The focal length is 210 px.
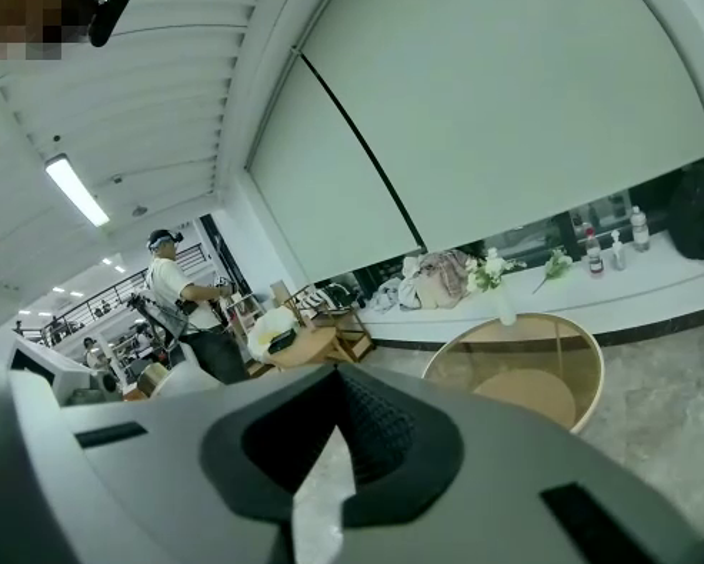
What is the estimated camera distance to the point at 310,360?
1558 millimetres

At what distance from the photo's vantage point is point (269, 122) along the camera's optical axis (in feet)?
5.93

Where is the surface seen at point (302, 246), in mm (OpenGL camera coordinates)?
(-600, 427, -2517)

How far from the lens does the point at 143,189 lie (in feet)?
6.35

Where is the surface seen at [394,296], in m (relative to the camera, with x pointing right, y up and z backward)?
(0.358, -0.121, -1.797)

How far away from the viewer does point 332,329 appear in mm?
1850

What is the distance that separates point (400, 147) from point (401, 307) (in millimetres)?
1106

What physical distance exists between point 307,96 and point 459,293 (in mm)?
1866

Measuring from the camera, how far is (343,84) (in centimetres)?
114.5

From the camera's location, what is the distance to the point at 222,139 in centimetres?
209.5

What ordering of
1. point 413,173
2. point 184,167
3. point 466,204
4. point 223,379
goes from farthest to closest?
point 184,167
point 223,379
point 413,173
point 466,204

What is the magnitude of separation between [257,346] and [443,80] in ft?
11.18

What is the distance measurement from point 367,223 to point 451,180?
741 millimetres

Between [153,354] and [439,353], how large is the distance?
5.66 metres

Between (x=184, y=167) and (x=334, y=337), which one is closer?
(x=334, y=337)

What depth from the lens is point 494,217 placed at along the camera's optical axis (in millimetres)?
1039

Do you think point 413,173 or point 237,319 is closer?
point 413,173

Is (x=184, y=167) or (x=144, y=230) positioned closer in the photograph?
(x=184, y=167)

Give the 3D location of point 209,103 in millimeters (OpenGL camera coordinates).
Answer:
(-1479, 1847, -1532)

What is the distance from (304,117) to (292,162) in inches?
19.23

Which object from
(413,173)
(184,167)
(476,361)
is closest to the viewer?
(476,361)

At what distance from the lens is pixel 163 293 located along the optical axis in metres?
1.21

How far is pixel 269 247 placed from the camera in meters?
2.76
